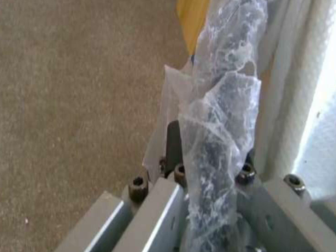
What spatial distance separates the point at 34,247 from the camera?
0.27 m

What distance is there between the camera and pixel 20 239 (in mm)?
266

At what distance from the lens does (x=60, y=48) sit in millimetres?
426

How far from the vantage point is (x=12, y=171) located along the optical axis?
0.984 ft

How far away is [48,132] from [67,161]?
0.05 meters

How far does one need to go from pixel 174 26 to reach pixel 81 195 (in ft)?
1.27

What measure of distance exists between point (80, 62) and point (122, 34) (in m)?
0.12

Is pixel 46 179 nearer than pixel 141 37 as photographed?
Yes

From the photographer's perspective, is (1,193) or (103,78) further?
(103,78)

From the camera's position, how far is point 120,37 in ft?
1.60

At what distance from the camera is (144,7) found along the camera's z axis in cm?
56.9

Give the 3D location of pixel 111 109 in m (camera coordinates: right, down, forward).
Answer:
(-0.096, -0.022, 0.387)

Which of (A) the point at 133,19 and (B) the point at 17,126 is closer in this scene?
(B) the point at 17,126

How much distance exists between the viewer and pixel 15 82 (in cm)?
36.8

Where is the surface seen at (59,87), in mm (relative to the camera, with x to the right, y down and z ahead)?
(-181, -48, 383)

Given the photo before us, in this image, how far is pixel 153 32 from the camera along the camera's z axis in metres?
0.53

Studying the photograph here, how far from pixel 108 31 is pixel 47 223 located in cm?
31.8

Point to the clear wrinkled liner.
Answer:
(220, 103)
